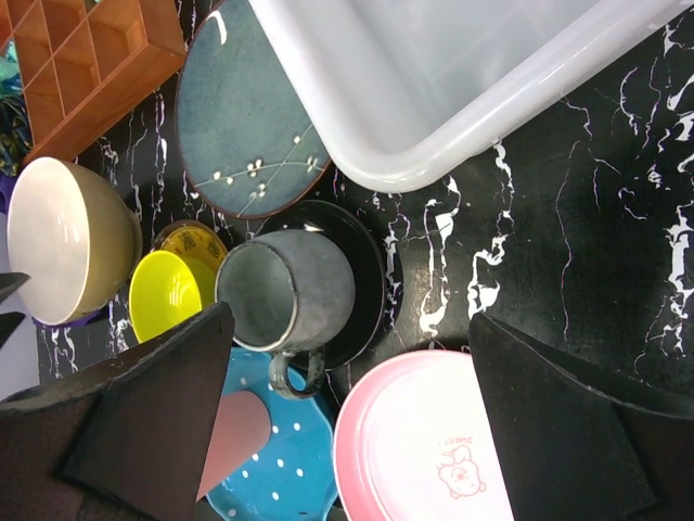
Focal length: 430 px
Provide the 3D position vector of the grey ceramic mug in the camera's frame, axes x right, y up, z forward, in cm. Answer: (-6.6, -2.4, 38.2)
